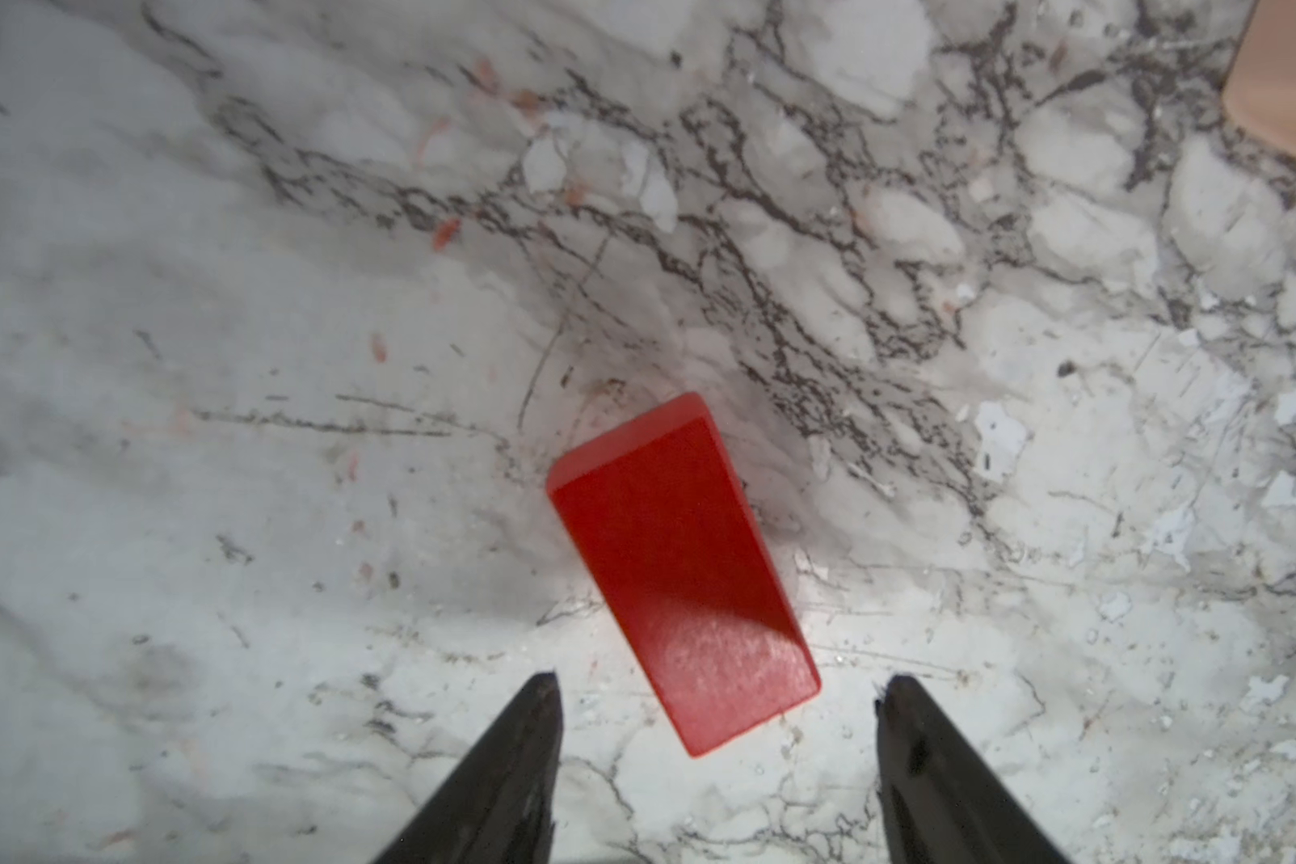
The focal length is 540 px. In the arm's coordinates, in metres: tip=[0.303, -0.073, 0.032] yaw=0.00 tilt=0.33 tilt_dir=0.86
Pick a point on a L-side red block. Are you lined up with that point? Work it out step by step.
L-side red block: at (677, 566)
Going straight down, the gripper lands at: (709, 668)
Gap right in the picture ≈ -0.006 m
Gap up in the picture ≈ 0.020 m
Picture right, in the arm's axes = (cos(yaw), sin(yaw)) = (cos(0.00), sin(0.00)) = (1.000, 0.000)
Picture up, in the arm's axes = (-sin(yaw), cos(yaw)) = (0.000, 1.000)
Move = gap right × picture right + gap up × picture up = -0.006 × (1.000, 0.000) + 0.020 × (0.000, 1.000) = (-0.006, 0.020) m
Target = tip + move = (0.303, -0.073) + (-0.006, 0.020) = (0.297, -0.053) m
Distance to move = √((-0.006)² + 0.020²) = 0.021 m
Lined up (within 0.02 m)? 0.021 ≥ 0.02, so no
